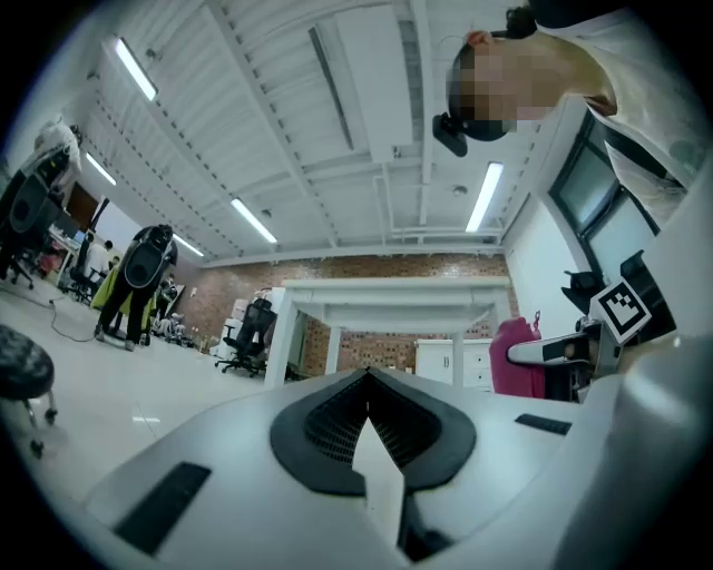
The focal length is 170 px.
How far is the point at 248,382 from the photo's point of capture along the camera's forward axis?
5.329 feet

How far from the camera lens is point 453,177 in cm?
200.1

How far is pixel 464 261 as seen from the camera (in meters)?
2.81

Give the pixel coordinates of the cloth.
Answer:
(514,377)

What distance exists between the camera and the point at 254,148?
1.77m

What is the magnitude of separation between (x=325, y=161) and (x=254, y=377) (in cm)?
314.1

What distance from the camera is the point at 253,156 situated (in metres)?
1.88

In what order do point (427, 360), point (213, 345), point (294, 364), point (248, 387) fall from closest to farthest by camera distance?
point (248, 387)
point (427, 360)
point (294, 364)
point (213, 345)

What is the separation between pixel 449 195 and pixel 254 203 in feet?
11.37

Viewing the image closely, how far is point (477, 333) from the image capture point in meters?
2.25

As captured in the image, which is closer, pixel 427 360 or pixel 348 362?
pixel 427 360

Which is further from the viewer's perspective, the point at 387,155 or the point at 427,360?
the point at 427,360

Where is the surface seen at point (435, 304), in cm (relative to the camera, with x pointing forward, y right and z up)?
(49.1, 21.7, -5.7)

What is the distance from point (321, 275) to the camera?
327.8 cm

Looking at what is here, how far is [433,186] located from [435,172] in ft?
0.79

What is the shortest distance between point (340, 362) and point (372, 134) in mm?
3015

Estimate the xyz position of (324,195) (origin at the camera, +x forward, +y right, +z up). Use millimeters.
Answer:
(2567, -647, 1504)

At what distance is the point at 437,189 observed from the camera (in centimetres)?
224.3
